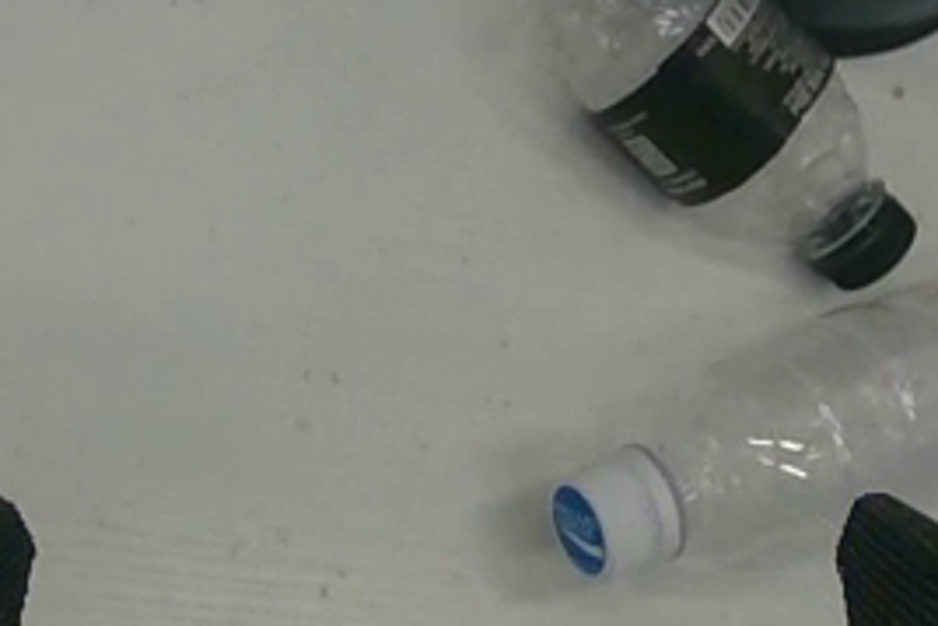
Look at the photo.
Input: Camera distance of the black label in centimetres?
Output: 38.0 centimeters
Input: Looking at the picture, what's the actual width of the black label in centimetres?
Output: 4.1 centimeters
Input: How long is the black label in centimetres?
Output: 6.1 centimeters
